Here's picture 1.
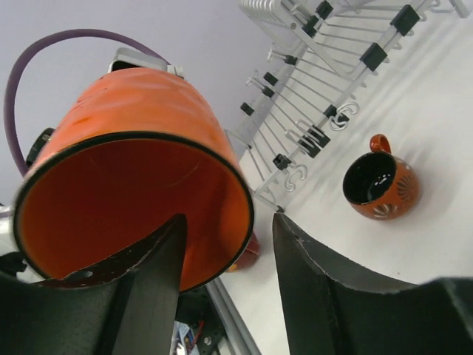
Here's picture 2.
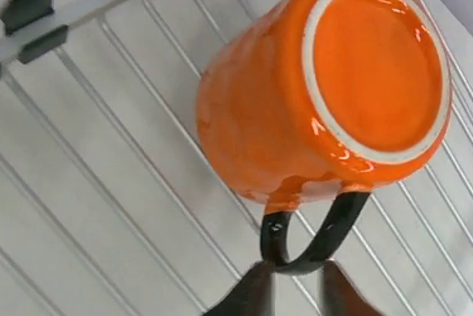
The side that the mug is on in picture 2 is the right.
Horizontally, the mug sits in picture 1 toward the right.
